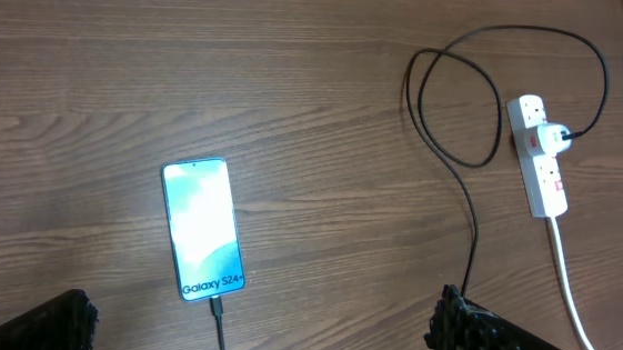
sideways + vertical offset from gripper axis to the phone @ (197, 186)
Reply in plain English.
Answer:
The in-plane displacement from the gripper axis to the phone @ (197, 186) amounts to 3.3 in left and 4.6 in down.
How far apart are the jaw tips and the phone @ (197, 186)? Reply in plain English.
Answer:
The phone @ (197, 186) sits 13.4 in from the gripper's fingertips.
